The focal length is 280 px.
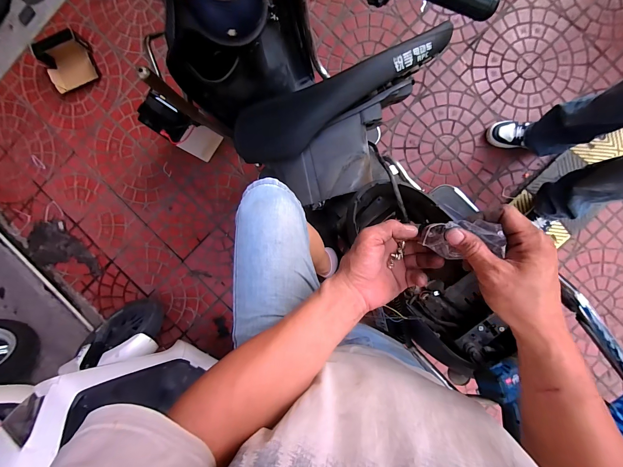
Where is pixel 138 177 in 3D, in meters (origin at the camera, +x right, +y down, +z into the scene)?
(-0.827, -0.270, 1.359)

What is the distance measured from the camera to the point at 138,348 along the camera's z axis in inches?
41.49

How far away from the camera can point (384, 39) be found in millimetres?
1285

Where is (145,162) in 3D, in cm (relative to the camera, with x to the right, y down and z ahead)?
(-79.2, -34.0, 135.8)

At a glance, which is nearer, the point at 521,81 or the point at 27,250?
the point at 521,81

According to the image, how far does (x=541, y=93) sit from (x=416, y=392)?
1.495 metres

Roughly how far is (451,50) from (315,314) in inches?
56.12

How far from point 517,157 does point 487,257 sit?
4.173ft

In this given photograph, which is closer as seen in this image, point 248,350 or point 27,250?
point 248,350

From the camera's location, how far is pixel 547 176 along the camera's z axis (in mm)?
1253

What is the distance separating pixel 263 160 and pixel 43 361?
1.508 m

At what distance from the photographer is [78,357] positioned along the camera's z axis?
1.041 m

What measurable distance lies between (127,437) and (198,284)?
117.0 centimetres

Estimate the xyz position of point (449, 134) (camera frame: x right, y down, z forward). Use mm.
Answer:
(612, -439, 1265)

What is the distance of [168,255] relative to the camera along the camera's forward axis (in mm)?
1370

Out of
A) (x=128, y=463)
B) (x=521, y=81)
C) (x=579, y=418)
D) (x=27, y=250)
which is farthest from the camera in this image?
(x=27, y=250)

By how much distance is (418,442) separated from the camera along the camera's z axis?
0.868ft

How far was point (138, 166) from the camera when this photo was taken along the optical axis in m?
1.358

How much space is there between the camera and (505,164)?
1.268 m

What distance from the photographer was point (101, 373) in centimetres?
87.2

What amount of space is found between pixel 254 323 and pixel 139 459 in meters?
0.220

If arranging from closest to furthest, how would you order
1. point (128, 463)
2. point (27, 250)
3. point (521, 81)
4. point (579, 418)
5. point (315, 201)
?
point (128, 463)
point (579, 418)
point (315, 201)
point (521, 81)
point (27, 250)

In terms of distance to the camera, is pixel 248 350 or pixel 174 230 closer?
pixel 248 350
